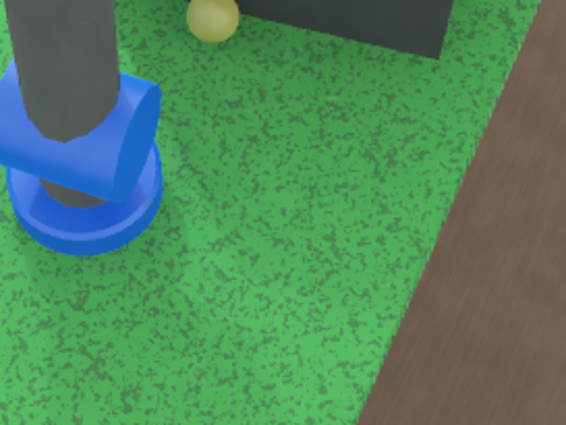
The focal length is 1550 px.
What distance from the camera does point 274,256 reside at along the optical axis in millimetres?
1179

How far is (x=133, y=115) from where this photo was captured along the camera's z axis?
106.4 centimetres

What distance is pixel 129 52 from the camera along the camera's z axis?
1.258 m

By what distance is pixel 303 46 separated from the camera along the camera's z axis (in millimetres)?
1265

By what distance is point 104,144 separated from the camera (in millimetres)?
1061

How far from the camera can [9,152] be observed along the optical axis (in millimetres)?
1086
